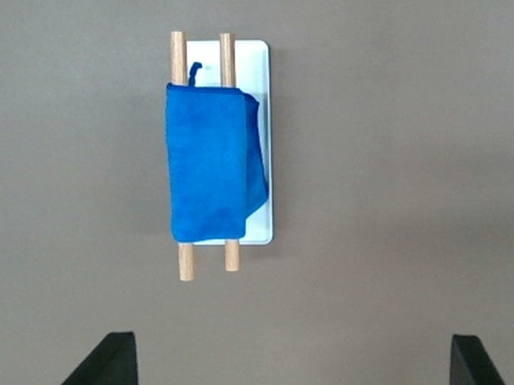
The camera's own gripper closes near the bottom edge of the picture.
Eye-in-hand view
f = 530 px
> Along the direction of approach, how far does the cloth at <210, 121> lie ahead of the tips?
35.1 cm.
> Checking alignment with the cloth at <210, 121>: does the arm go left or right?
Left, that's it.
